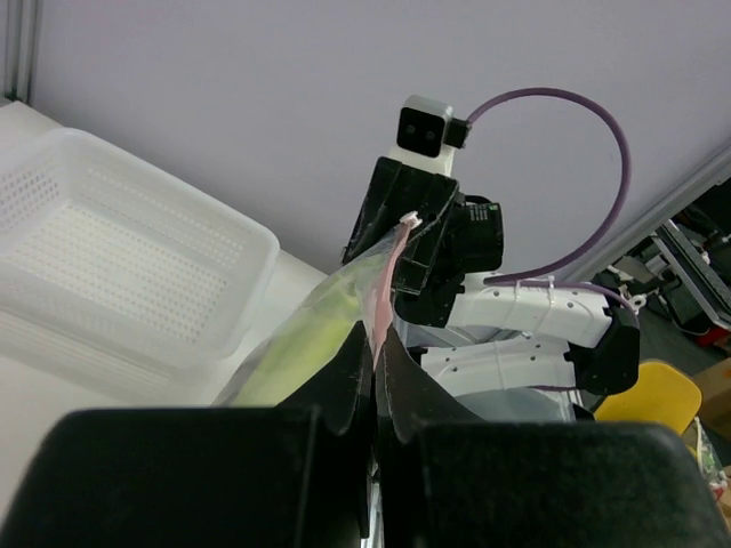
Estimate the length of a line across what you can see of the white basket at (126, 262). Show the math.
Real size ≈ 27.2 cm
Opposite edges: (87, 344), (155, 166)
Size in pixels = √((155 - 87)² + (344 - 166)²) = 191 px
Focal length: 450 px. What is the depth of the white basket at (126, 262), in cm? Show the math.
Distance = focal length · real size / size in pixels = 450 · 27.2 / 191 = 64.1 cm
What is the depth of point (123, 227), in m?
0.693
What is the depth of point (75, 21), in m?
0.700
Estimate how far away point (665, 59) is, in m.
0.629
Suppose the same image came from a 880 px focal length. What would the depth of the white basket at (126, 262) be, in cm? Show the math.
Distance = focal length · real size / size in pixels = 880 · 27.2 / 191 = 125.3 cm
